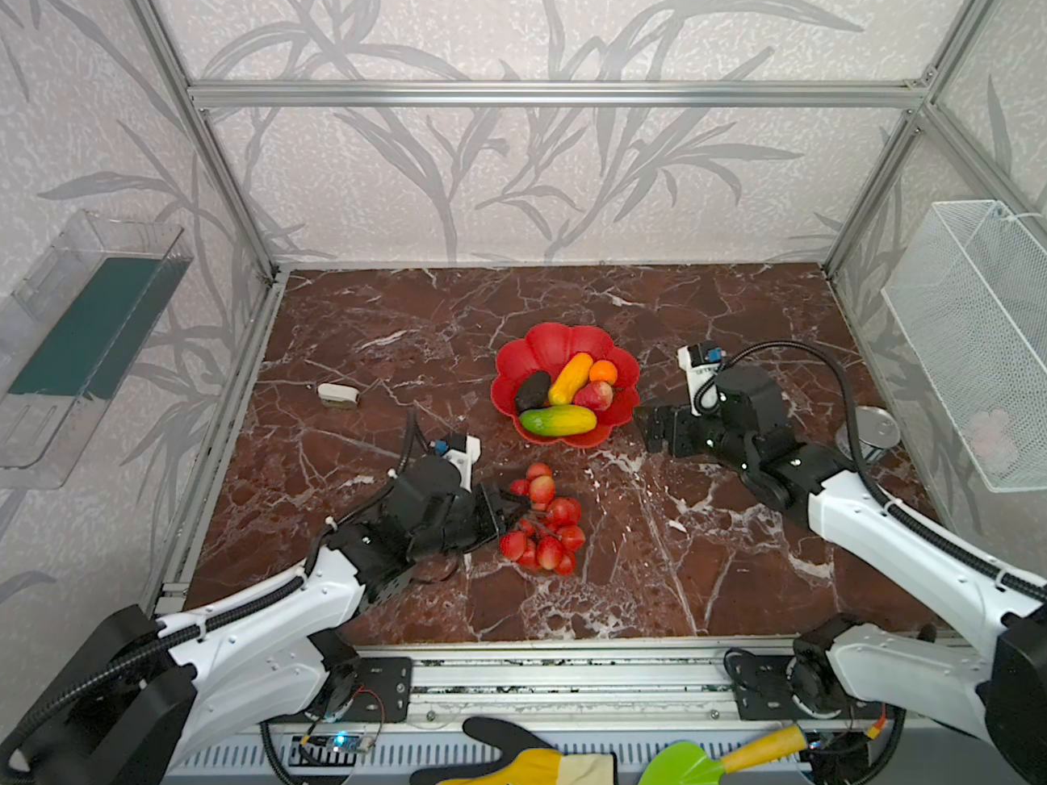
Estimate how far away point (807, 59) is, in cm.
94.9
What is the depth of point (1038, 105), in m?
0.79
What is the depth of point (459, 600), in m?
0.83
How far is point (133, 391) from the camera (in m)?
0.87
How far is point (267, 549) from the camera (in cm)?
87.2
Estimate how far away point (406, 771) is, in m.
0.70
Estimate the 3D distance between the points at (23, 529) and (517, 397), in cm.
64.9
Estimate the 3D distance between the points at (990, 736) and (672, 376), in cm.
66.4
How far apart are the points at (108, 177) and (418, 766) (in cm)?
85.9
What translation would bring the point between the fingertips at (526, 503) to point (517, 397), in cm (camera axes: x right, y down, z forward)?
-1.4, -12.3, 16.7
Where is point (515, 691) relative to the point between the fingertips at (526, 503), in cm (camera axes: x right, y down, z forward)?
-1.5, 23.0, -4.7
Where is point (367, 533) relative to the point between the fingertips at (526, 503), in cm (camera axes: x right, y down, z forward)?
-17.3, -2.1, -17.3
